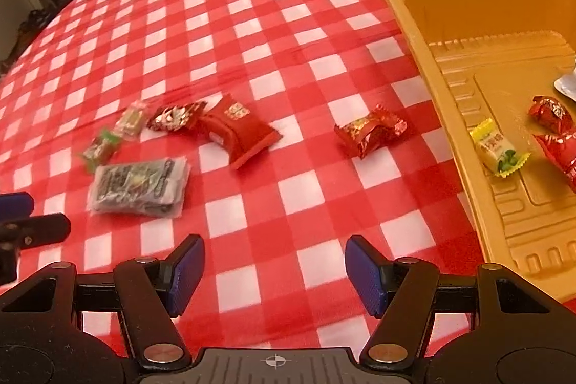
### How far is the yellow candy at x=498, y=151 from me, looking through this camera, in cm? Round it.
around 22 centimetres

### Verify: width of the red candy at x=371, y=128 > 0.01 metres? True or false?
true

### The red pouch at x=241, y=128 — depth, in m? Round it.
around 0.28 metres

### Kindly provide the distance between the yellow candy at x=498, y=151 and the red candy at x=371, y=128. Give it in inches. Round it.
around 4 inches

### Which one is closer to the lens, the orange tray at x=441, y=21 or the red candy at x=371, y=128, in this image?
the red candy

